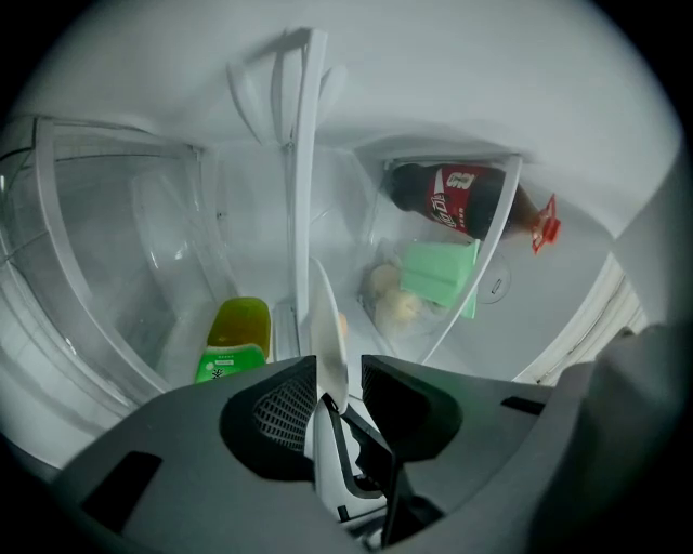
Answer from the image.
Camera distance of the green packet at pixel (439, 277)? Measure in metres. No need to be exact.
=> It's 0.23 m away.
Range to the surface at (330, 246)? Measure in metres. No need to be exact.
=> Somewhere near 0.40 m.
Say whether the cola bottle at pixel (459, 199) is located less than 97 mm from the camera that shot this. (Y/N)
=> N
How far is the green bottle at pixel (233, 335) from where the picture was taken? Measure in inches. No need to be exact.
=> Maybe 9 in.
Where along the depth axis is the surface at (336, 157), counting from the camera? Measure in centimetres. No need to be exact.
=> Roughly 29 cm.
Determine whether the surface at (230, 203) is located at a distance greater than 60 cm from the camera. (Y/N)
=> N
